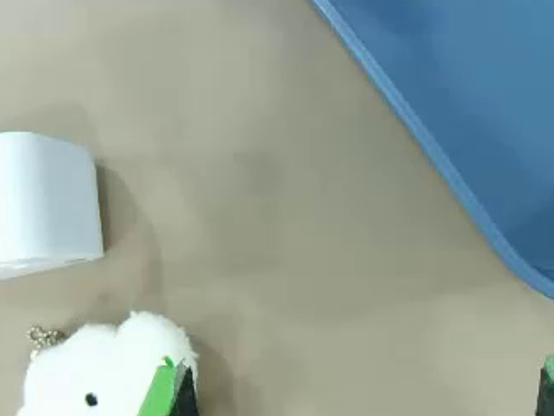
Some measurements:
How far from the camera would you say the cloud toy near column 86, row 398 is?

22.3 centimeters

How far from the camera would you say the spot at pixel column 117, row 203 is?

26.9 centimeters

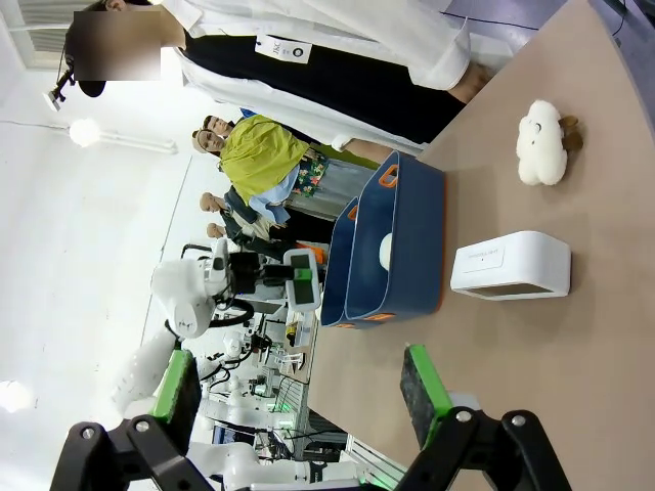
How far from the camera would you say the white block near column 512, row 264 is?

30.4 centimeters

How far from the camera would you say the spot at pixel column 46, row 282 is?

404.4 centimeters

